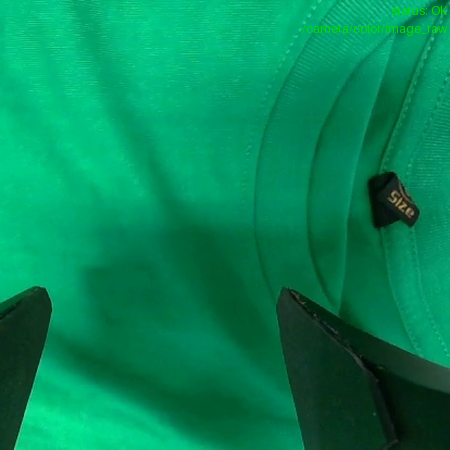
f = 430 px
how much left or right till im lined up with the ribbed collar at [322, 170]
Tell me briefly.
For the ribbed collar at [322, 170]: 2.1 in right.
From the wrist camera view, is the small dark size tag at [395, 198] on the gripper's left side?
no
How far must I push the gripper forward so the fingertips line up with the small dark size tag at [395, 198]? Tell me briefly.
Approx. 0.8 in.
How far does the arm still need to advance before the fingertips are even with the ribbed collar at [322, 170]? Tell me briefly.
Close to 1.1 in.
